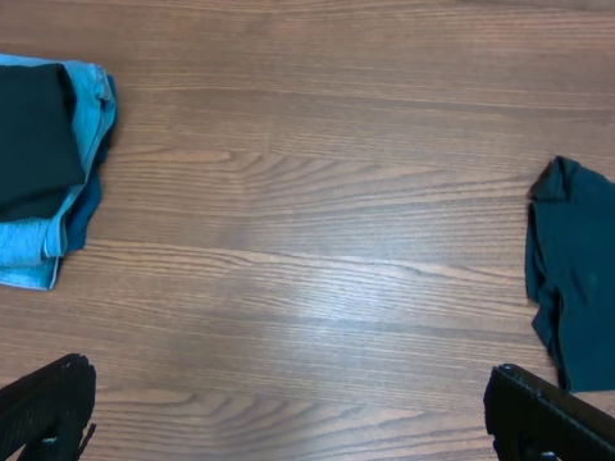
Judging from the image, how far is the point at (87, 146) from the point at (272, 181)? In millimetres, please. Reply in plain English. -> It comes to 207 mm.
what depth is the point at (87, 146) at
In millimetres, please. Reply in plain English. -> Close to 432 mm.
From where the camera is, is the point at (100, 90) the more distant one compared to the point at (272, 181)? -> no
600 mm — is the point at (381, 346) closer than that to the camera? -> yes
Compute the depth of the point at (447, 214) in camera coordinates. In millimetres, please. Reply in plain English. -> It's roughly 510 mm from the lens.
